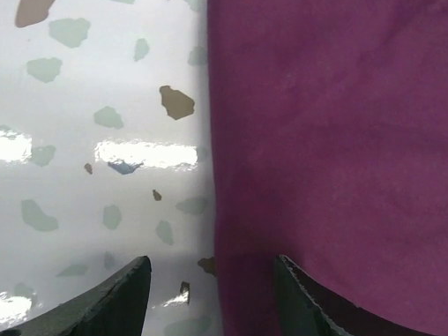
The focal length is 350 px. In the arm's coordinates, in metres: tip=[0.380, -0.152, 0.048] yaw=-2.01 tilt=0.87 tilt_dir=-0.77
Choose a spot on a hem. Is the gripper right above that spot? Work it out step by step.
Hem: at (219, 166)
Where the gripper would land: (190, 248)
Error right in the picture ~ 0.010 m
Error up in the picture ~ 0.042 m
Picture right, in the arm's axes = (cos(yaw), sin(yaw)) = (cos(-2.01), sin(-2.01)) = (-0.425, -0.905)
Picture up, in the arm's axes = (-sin(yaw), cos(yaw)) = (0.905, -0.425)
Move = error right * picture right + error up * picture up = 0.010 * (-0.425, -0.905) + 0.042 * (0.905, -0.425) = (0.034, -0.027) m
Target = tip + move = (0.380, -0.152) + (0.034, -0.027) = (0.414, -0.179) m
Length of the move = sqrt(0.034**2 + (-0.027)**2) = 0.043 m
Lined up (within 0.02 m)? 0.043 >= 0.02, so no
